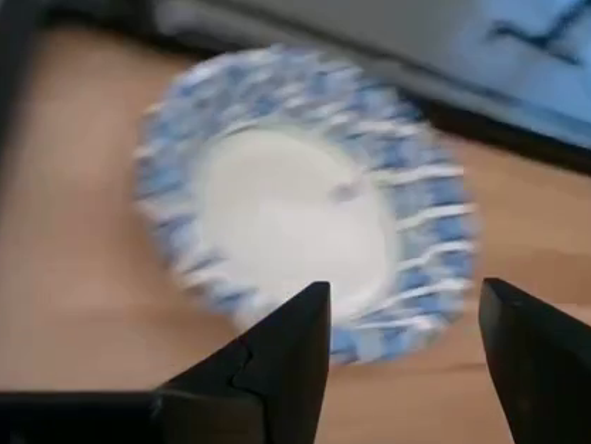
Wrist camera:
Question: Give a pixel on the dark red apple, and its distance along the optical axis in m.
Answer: The camera can't see the dark red apple from here.

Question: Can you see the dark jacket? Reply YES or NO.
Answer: NO

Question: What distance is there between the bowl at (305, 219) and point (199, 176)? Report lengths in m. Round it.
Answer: Around 0.06 m.

